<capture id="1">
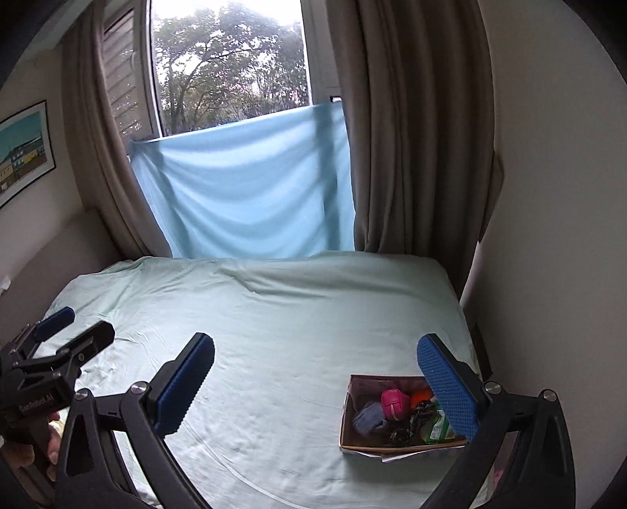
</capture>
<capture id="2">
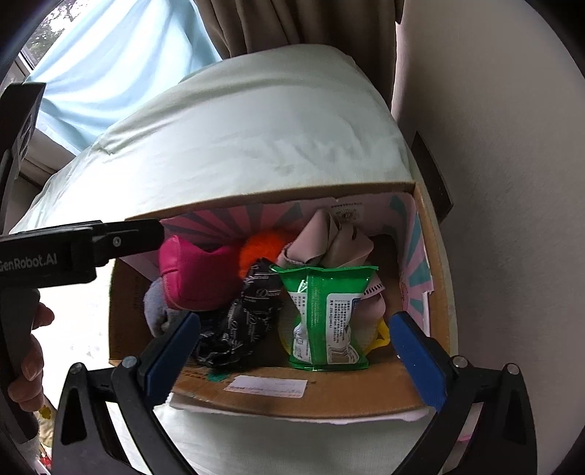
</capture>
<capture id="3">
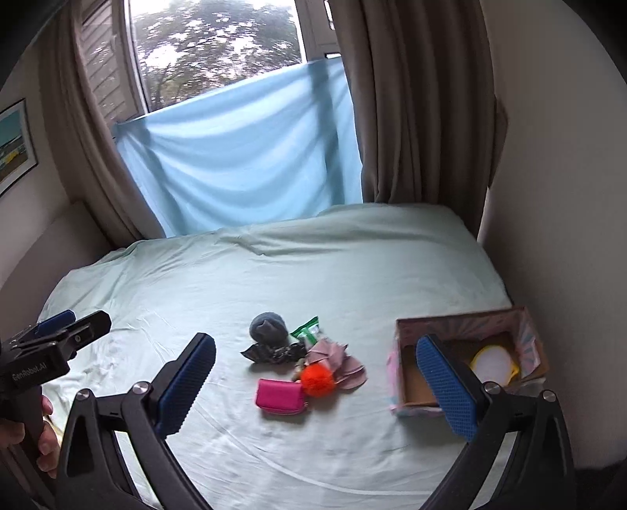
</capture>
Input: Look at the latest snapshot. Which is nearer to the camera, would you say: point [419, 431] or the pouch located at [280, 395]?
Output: point [419, 431]
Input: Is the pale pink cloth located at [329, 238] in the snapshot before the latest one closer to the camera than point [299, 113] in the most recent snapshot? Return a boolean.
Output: true
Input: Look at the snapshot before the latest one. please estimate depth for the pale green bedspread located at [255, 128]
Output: 13.3 inches
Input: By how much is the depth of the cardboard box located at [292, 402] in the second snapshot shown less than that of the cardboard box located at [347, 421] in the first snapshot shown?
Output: 11.0 inches
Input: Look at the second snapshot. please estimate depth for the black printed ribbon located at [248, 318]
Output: 7.1 inches
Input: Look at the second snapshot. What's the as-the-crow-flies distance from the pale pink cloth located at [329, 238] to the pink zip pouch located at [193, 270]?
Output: 4.4 inches
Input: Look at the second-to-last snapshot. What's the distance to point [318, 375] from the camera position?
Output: 6.9 inches
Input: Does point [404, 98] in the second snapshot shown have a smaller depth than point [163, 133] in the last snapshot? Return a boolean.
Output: true
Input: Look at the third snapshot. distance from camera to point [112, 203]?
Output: 35.3 inches
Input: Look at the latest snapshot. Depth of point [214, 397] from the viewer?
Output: 18.1 inches
